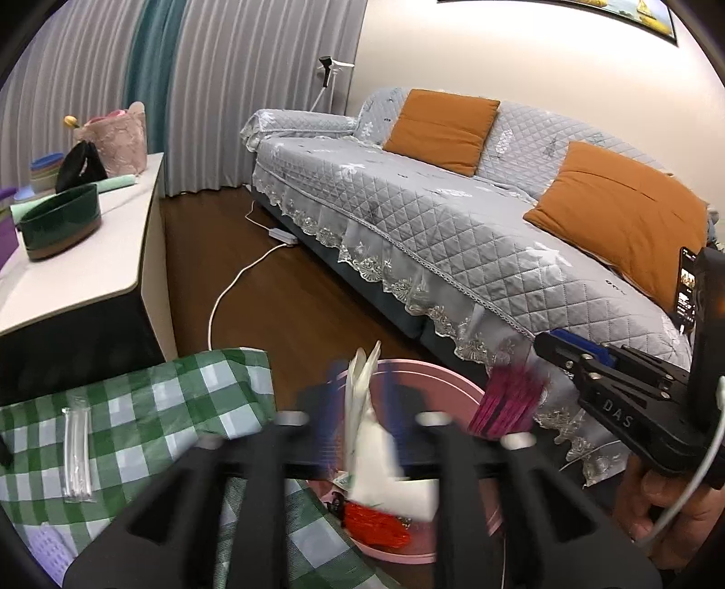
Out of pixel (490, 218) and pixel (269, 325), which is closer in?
pixel (490, 218)
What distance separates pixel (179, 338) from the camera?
Looks like 0.642 meters.
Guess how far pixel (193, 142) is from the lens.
That's 1.465 meters.
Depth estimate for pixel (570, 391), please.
I'd say 0.380 meters.
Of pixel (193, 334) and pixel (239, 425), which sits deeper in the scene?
Pixel (193, 334), by depth.
